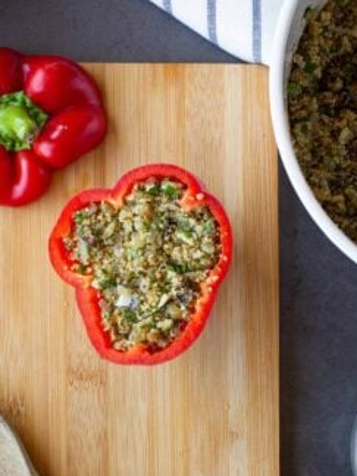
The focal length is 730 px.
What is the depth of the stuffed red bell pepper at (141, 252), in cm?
37.7
